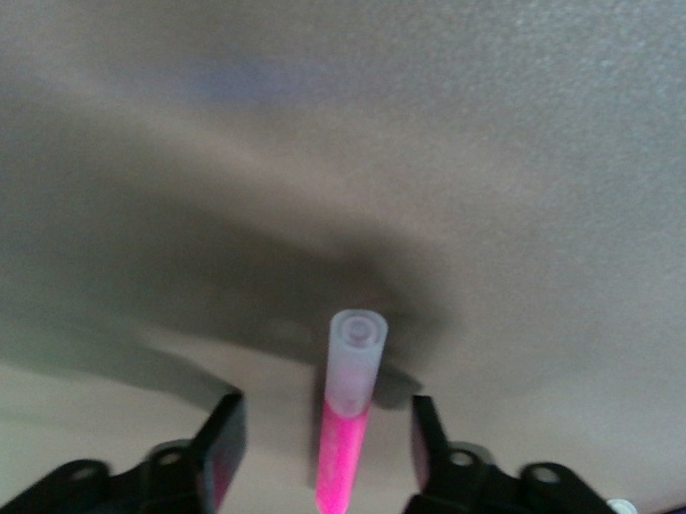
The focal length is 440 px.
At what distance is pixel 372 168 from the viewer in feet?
0.299

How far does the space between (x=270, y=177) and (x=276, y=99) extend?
0.017 m

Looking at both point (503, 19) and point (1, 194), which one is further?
point (1, 194)

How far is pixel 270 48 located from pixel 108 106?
33 mm

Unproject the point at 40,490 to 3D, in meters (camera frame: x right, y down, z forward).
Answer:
(-0.070, 0.054, 0.102)

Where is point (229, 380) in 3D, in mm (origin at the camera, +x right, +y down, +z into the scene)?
(-37, 40, 143)

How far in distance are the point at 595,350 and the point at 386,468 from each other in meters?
0.103

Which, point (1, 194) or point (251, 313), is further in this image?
point (251, 313)

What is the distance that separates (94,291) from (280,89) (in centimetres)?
7.5

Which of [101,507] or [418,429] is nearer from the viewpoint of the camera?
[101,507]

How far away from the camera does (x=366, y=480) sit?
19.6 cm

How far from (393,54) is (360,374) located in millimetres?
80

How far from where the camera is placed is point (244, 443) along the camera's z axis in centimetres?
15.9

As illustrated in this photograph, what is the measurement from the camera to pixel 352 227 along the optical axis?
10.1 cm

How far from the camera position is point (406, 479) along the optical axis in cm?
19.6

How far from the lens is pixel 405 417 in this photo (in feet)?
0.522

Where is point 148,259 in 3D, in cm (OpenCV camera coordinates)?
(-4.7, 0.1, 10.8)

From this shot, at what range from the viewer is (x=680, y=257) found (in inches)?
4.18

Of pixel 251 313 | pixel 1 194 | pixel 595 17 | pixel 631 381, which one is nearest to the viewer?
pixel 595 17

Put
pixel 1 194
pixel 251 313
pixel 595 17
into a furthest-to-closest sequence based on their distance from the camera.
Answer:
pixel 251 313
pixel 1 194
pixel 595 17

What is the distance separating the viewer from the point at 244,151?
0.291 ft

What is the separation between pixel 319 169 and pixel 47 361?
0.361 ft

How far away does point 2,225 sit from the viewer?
4.00 inches
